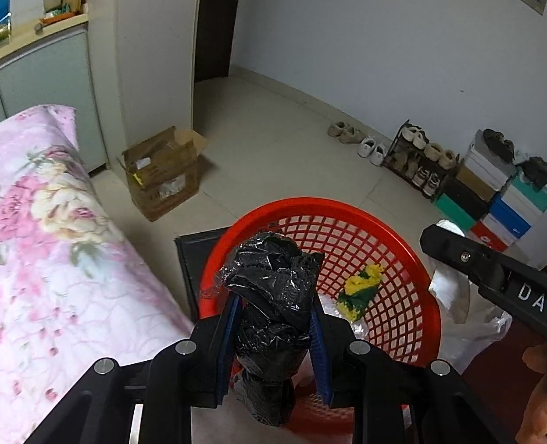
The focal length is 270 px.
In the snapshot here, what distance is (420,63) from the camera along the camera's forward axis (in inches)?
48.52

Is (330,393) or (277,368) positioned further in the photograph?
(277,368)

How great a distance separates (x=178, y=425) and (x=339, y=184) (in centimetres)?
137.9

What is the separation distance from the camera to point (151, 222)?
100.1 cm

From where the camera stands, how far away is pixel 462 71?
1080mm

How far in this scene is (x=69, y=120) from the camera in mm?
329

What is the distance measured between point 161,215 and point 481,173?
1.640 meters

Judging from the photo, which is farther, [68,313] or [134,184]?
[134,184]

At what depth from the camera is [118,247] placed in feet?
0.599

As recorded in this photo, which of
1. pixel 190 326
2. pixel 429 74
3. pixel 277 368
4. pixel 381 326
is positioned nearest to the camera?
pixel 277 368

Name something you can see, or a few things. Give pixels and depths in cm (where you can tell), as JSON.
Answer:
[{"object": "yellow-green wrapper", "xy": [360, 286], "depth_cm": 26.1}, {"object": "pink floral bedcover", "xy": [7, 247]}, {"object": "shoe rack", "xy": [423, 159], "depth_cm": 136.7}, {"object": "red mesh basket", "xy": [397, 256]}, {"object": "crumpled black plastic bag", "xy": [274, 291], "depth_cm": 10.6}, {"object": "open cardboard box", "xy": [165, 177], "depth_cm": 93.1}]

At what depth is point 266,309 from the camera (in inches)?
4.08

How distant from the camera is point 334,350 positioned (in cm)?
7.8

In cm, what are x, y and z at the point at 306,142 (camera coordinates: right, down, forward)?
(19.6, -47.7, 156.2)

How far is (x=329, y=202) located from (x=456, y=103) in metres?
1.576

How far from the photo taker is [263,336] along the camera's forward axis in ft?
0.333

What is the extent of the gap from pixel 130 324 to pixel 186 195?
3.291 feet

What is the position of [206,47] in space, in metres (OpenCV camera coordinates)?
(-0.520, -1.380, 1.765)
